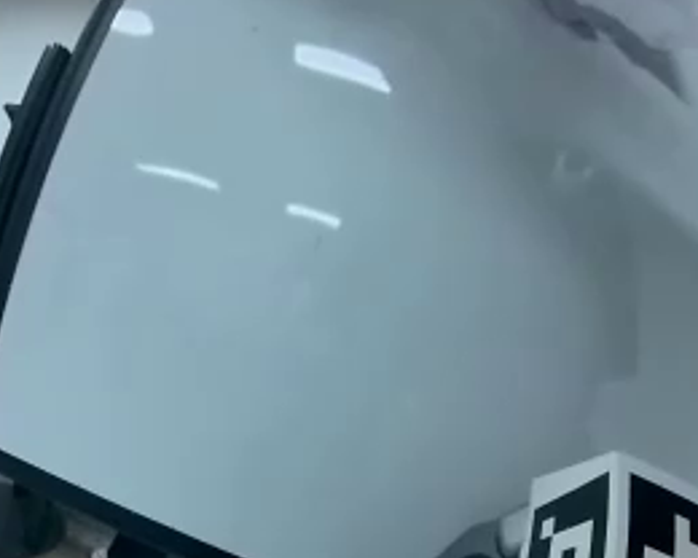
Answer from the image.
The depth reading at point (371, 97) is 29cm.
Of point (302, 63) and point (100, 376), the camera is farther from point (302, 63).
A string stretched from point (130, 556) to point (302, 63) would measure 141cm.
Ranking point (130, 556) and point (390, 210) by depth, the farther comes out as point (130, 556).
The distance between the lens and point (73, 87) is 26cm.
